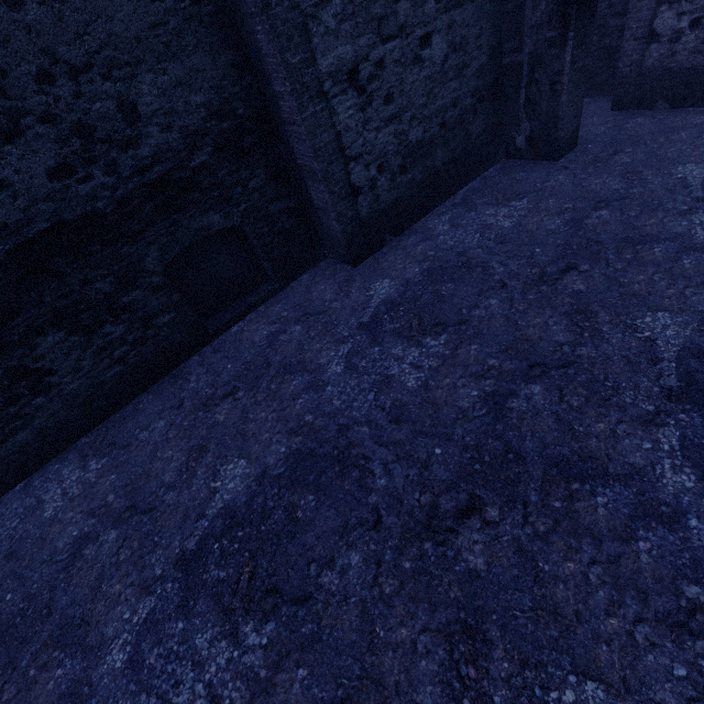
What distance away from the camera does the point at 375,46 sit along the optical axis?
15.3 feet

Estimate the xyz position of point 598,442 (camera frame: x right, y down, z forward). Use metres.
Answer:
(2.08, 0.76, 2.96)

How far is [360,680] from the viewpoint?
240cm

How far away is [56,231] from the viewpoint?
4.03 meters

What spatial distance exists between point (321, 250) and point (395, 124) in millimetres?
2287

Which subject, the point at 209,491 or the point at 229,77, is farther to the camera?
the point at 229,77

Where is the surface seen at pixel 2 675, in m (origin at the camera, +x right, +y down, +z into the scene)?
(-3.12, 2.90, 3.15)

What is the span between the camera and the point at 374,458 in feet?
11.5

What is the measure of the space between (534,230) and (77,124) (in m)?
5.87

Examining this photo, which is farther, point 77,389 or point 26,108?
point 77,389

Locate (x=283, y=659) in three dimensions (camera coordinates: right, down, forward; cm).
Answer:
(-51, 228, 261)

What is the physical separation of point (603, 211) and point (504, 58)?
333cm

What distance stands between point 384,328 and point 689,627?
3663 mm

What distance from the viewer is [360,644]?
8.30ft

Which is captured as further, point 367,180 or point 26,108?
point 367,180

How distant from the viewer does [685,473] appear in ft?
8.63

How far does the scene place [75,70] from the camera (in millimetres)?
3607

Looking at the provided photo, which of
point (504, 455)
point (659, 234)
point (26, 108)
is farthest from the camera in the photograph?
point (659, 234)

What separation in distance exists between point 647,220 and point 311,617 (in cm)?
597

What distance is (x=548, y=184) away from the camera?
5.99 m

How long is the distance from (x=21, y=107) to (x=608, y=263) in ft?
21.7

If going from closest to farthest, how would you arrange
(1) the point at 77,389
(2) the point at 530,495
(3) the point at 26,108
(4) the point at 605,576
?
(4) the point at 605,576 → (2) the point at 530,495 → (3) the point at 26,108 → (1) the point at 77,389

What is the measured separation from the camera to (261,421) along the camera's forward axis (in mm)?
4285
